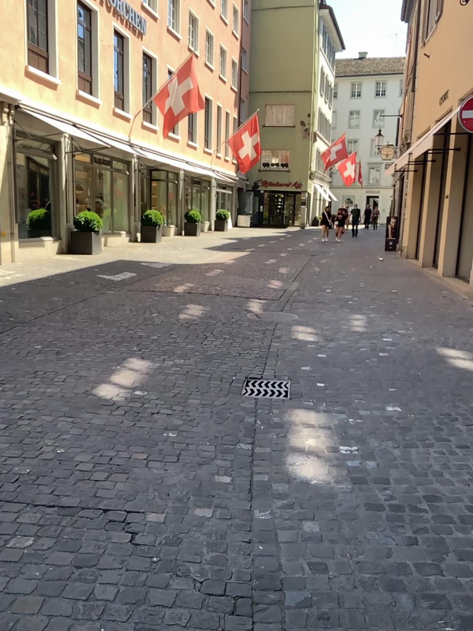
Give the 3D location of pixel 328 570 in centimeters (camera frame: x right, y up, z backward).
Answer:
(36, -100, -238)

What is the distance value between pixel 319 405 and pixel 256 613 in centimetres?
249

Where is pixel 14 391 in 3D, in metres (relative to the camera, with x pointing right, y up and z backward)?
(-1.61, -0.55, -4.47)

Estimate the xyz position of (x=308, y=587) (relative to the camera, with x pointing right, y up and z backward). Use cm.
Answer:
(27, -102, -227)

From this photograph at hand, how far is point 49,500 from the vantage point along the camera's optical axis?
2.86m

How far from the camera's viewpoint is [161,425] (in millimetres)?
3988

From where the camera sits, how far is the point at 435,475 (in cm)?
326

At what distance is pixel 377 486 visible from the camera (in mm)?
3132

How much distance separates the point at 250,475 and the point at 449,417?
1.70 m

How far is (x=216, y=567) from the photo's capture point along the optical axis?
7.81 ft

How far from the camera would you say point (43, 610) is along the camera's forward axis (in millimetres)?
2072

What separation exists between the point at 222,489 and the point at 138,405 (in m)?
1.43

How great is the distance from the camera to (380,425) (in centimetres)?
407

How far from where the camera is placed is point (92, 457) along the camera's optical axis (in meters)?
3.40

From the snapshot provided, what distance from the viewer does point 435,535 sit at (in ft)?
8.62

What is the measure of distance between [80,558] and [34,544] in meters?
0.23
